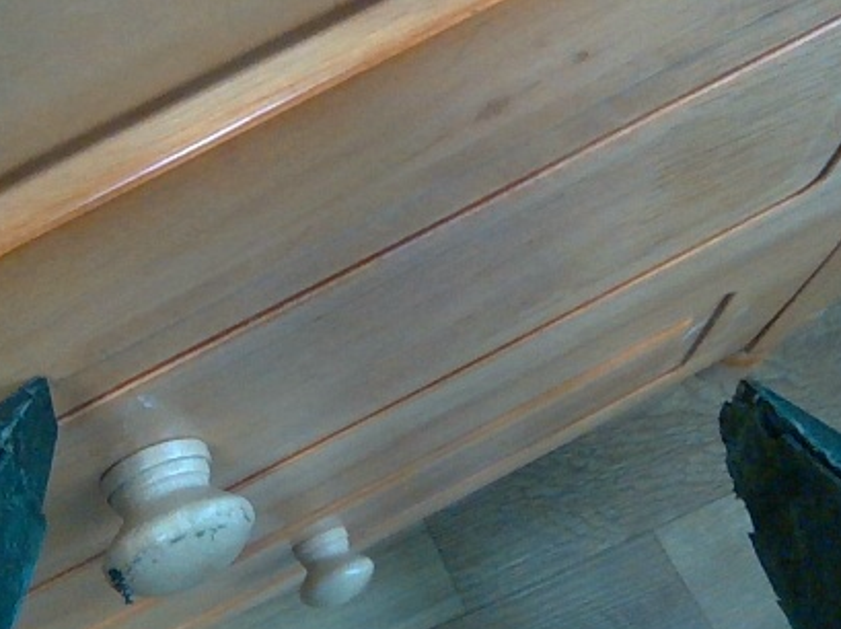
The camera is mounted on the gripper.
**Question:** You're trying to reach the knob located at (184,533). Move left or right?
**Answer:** Left!

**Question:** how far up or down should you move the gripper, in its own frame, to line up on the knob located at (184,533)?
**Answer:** Down: 3.5 centimeters.

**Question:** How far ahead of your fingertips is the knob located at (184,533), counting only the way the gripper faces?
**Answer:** Approx. 0.6 centimeters.

